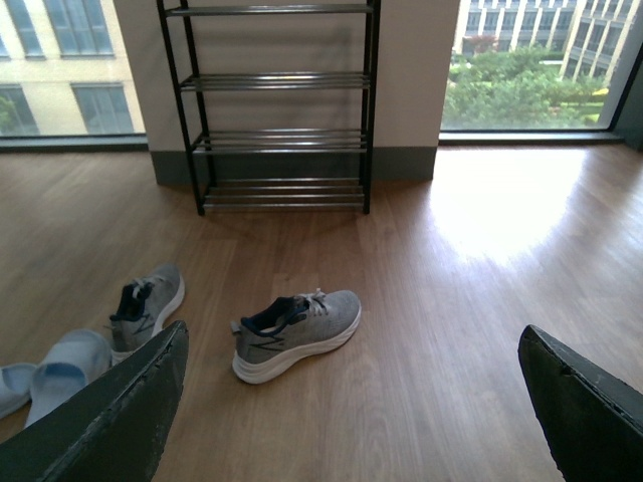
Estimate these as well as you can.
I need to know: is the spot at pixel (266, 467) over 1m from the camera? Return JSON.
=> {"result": false}
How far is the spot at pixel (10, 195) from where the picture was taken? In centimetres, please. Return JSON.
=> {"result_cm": 130}
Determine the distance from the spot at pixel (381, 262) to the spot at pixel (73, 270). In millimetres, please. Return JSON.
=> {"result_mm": 734}
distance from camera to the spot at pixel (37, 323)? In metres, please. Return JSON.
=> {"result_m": 0.80}
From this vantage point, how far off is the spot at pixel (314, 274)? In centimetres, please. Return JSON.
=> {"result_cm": 93}
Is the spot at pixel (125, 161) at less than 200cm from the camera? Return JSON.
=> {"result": true}
